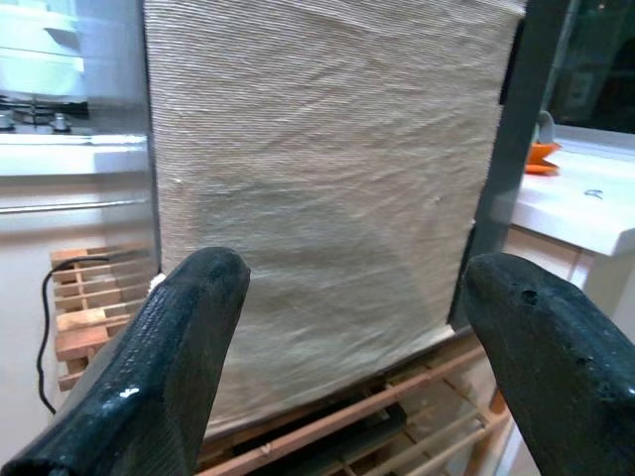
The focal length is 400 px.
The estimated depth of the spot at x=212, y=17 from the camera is 22 cm.
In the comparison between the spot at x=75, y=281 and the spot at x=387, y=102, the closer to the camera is the spot at x=387, y=102.
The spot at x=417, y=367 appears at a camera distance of 47 cm.
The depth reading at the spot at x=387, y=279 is 38 cm.
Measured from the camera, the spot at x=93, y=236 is 67 cm away.
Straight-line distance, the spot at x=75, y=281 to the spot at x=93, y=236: 10 cm.
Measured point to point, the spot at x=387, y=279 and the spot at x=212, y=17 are 26 cm apart.
